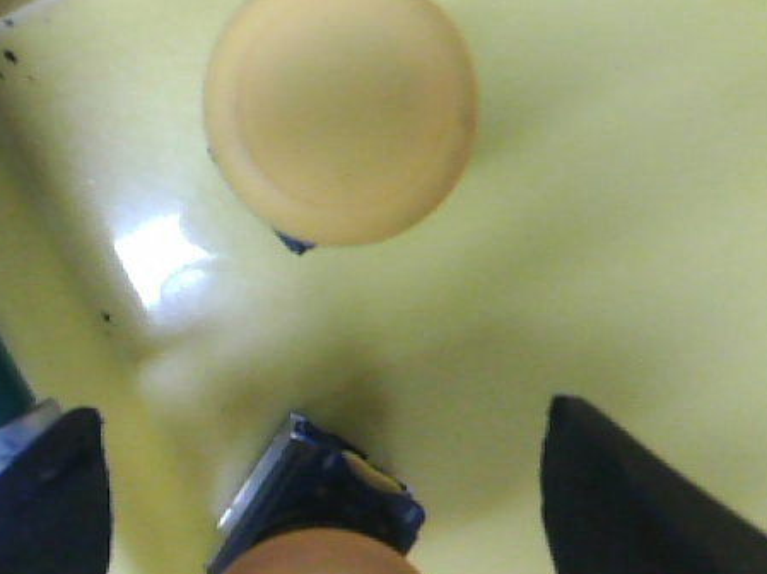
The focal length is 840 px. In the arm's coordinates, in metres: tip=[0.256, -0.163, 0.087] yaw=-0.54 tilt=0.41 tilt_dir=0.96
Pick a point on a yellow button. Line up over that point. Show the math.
Yellow button: pixel (340, 86)
Spot straight below the gripper: (331, 393)
Offset right in the image ≈ 0.000 m
Offset up in the image ≈ 0.054 m
Image right, in the arm's axes = (cos(yaw), sin(yaw)) = (cos(-0.54), sin(-0.54)) = (0.858, -0.514)
Image up, in the arm's axes = (-sin(yaw), cos(yaw)) = (0.514, 0.858)
Move = offset right * image right + offset up * image up = 0.000 * (0.858, -0.514) + 0.054 * (0.514, 0.858) = (0.028, 0.046) m
New position = tip + move = (0.256, -0.163) + (0.028, 0.046) = (0.284, -0.117) m
Length of the move = sqrt(0.028^2 + 0.046^2) = 0.054 m
Lined up already (within 0.02 m)? 0.054 >= 0.02, so no
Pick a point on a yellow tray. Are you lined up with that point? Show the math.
Yellow tray: pixel (648, 248)
Spot straight below the gripper: (331, 393)
Offset right in the image ≈ 0.075 m
Offset up in the image ≈ 0.032 m
Image right, in the arm's axes = (cos(yaw), sin(yaw)) = (cos(-0.54), sin(-0.54)) = (0.858, -0.514)
Image up, in the arm's axes = (-sin(yaw), cos(yaw)) = (0.514, 0.858)
Move = offset right * image right + offset up * image up = 0.075 * (0.858, -0.514) + 0.032 * (0.514, 0.858) = (0.081, -0.011) m
New position = tip + move = (0.256, -0.163) + (0.081, -0.011) = (0.337, -0.174) m
Length of the move = sqrt(0.081^2 + (-0.011)^2) = 0.082 m
Lined up (within 0.02 m)? 0.082 >= 0.02, so no
